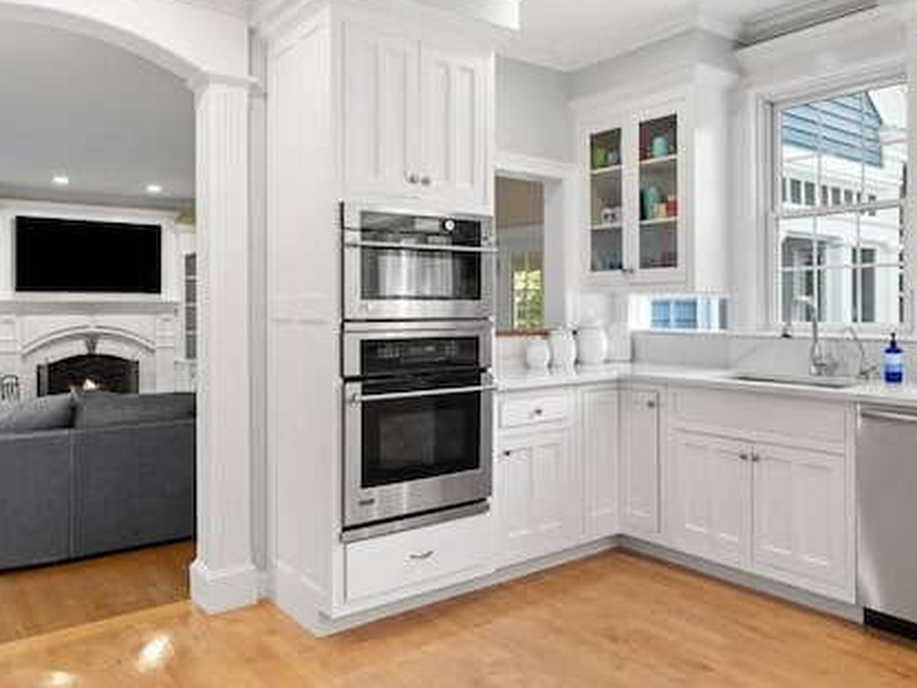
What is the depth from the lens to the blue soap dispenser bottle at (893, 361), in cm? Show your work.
Opposite edges: (894, 332), (893, 384)
Physical size parallel to the image plane ≈ 22.8 cm
Size in the image = √((894 - 893)² + (384 - 332)²) = 52 px
Focal length ≈ 780 px
Distance from the camera = focal length × physical size / size in the image = 780 × 22.8 / 52 = 342.0 cm
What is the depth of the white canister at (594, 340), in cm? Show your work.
Opposite edges: (591, 319), (591, 366)
Physical size parallel to the image plane ≈ 27.2 cm
Size in the image = 366 - 319 = 47 px
Distance from the camera = focal length × physical size / size in the image = 780 × 27.2 / 47 = 451.4 cm
